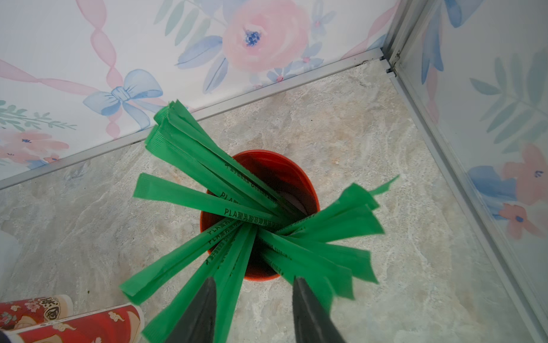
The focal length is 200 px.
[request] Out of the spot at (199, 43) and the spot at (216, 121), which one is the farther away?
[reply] the spot at (216, 121)
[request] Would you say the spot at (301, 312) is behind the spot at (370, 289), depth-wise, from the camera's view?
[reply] no
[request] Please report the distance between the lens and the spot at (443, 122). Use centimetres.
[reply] about 35.8 centimetres
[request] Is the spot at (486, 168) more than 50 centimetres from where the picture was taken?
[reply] no
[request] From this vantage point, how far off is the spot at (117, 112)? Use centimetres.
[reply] about 37.4 centimetres
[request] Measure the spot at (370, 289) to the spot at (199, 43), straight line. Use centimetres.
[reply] about 41.4 centimetres
